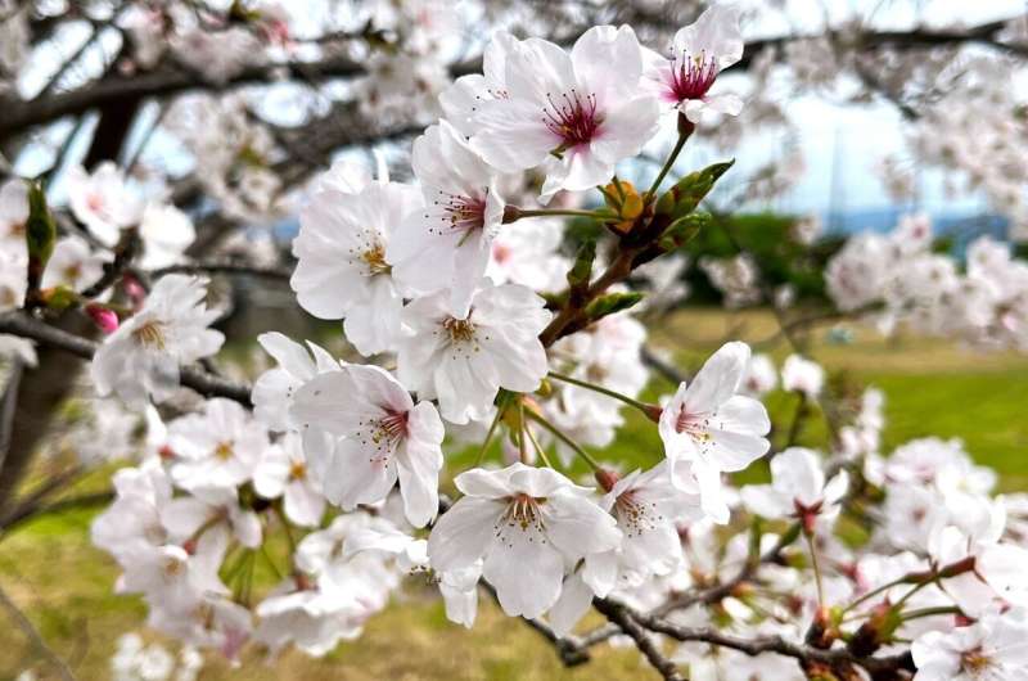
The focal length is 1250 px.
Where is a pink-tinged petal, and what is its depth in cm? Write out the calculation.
Location: (422, 465)
Edges: (418, 526), (424, 402)
Apparent size = √((424 − 418)² + (526 − 402)²) = 124 px
True size ≈ 2.4 cm
Distance from the camera = focal length × true size ÷ apparent size = 1250 × 2.4 ÷ 124 = 24.2 cm
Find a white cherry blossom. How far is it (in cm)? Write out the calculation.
Location: (449, 219)
Edges: (454, 129), (454, 314)
Apparent size = 314 − 129 = 185 px
True size ≈ 3.5 cm
Distance from the camera = focal length × true size ÷ apparent size = 1250 × 3.5 ÷ 185 = 23.6 cm
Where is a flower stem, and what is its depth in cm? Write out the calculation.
Location: (603, 391)
Edges: (550, 371), (650, 409)
Apparent size = √((650 − 550)² + (409 − 371)²) = 107 px
True size ≈ 2.3 cm
Distance from the camera = focal length × true size ÷ apparent size = 1250 × 2.3 ÷ 107 = 26.9 cm
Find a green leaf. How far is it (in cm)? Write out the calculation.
Location: (39, 228)
Edges: (36, 183), (41, 273)
Apparent size = √((41 − 36)² + (273 − 183)²) = 90 px
True size ≈ 2.1 cm
Distance from the camera = focal length × true size ÷ apparent size = 1250 × 2.1 ÷ 90 = 29.2 cm
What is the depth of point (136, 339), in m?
0.30
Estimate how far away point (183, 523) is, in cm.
32.8
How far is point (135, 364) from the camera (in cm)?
30.3
